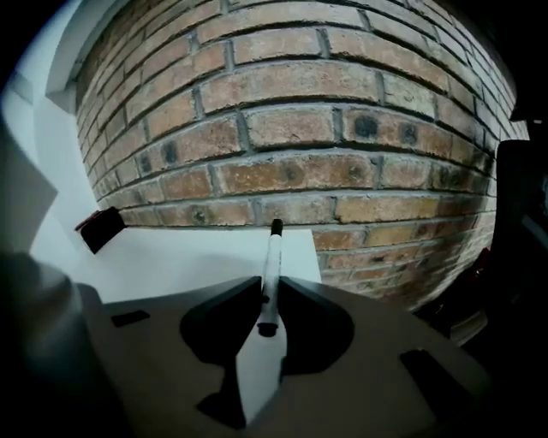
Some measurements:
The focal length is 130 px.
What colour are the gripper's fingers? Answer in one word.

Black

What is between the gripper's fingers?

A white pen-like object with dark ends

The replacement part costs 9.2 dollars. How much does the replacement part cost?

The replacement part costs 9.2 dollars.

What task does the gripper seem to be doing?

Holding or moving a pen-like object

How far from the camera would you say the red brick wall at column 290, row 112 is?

I'd say 131 millimeters.

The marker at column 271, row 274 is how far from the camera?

Somewhere near 117 millimeters.

